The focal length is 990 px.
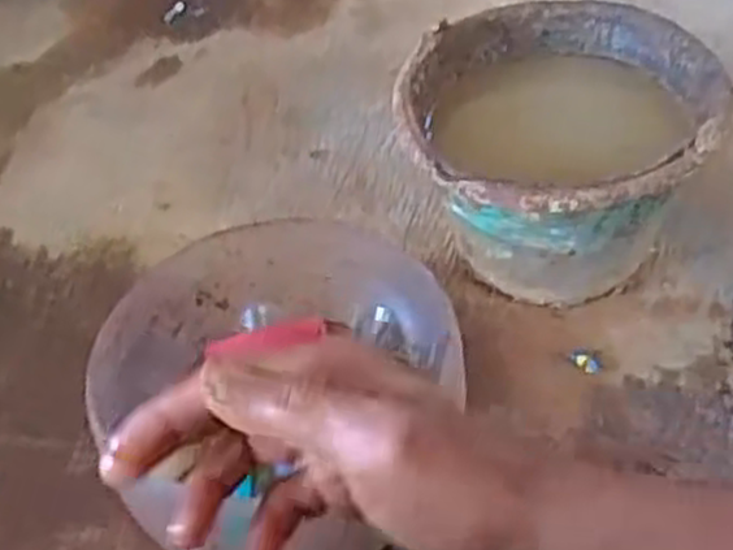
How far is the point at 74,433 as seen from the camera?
2.498 feet

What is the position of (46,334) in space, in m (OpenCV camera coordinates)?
(-0.272, 0.050, 0.856)

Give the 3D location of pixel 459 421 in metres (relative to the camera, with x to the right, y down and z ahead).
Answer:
(0.032, 0.050, 0.336)

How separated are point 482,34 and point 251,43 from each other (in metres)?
0.380

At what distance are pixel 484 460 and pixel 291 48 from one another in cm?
86.1

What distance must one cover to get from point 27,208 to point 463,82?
0.457 metres

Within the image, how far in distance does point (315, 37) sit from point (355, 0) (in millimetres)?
78

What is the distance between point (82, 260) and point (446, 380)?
1.333 feet

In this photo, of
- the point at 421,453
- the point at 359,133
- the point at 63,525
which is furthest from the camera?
the point at 359,133

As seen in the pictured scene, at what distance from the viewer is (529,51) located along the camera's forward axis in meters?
0.851

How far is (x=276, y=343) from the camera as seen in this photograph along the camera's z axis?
778 mm

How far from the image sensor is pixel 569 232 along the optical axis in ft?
2.334

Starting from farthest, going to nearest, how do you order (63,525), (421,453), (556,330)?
(556,330) > (63,525) > (421,453)

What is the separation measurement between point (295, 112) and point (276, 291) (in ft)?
1.013

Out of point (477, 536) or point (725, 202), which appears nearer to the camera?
point (477, 536)

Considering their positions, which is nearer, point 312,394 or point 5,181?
point 312,394

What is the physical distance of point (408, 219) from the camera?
0.901 metres

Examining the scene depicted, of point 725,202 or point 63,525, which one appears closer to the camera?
point 63,525

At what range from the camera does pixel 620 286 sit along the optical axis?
80.7cm

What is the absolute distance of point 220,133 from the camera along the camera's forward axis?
1.008 meters

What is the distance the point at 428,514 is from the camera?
1.064 feet

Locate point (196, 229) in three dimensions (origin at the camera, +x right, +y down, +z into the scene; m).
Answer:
(-0.155, -0.042, 0.912)

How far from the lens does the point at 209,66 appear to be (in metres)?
1.084
